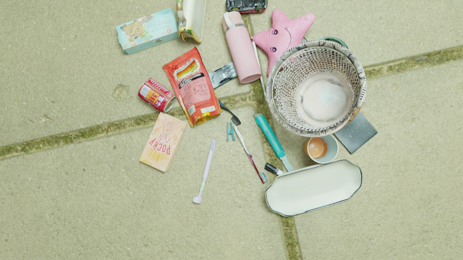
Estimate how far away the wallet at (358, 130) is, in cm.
94.1
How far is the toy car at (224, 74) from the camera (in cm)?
96.2
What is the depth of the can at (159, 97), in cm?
95.3
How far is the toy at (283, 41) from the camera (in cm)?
93.3
